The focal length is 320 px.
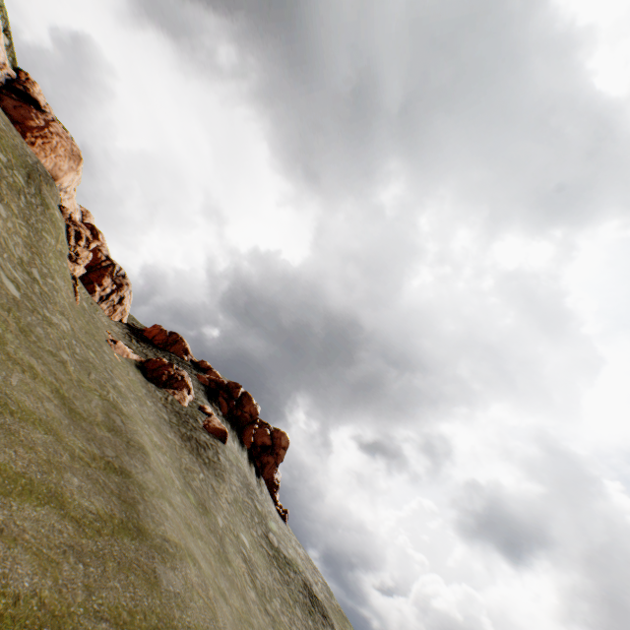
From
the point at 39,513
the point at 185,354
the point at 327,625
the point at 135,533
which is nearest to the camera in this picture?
the point at 39,513

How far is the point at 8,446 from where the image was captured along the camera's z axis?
8.16 m

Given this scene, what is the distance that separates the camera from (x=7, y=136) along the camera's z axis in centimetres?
2580

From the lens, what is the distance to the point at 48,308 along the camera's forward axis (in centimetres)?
1836

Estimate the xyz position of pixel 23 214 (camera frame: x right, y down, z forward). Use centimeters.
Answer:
(-1975, -683, 2131)

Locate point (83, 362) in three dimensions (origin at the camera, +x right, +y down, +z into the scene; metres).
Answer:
(-13.28, 2.74, 18.05)

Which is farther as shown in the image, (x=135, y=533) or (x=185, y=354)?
(x=185, y=354)

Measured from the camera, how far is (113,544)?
8547mm

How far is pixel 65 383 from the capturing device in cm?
1415

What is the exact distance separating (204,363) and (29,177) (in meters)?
28.3

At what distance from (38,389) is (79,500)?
518 centimetres

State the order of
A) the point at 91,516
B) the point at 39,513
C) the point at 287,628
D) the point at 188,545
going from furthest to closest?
the point at 287,628, the point at 188,545, the point at 91,516, the point at 39,513

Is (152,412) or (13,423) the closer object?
(13,423)

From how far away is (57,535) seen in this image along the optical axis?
7.41m

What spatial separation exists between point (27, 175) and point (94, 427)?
2314 centimetres

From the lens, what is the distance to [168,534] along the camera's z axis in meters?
11.2

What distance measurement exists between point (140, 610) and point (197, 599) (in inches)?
113

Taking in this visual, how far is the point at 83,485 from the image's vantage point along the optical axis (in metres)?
9.61

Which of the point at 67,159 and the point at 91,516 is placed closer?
the point at 91,516

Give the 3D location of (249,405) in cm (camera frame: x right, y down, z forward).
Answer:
(-884, 1216, 4253)

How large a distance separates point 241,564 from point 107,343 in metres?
21.1

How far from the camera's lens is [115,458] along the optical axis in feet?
41.9

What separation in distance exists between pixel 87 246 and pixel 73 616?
3362 centimetres
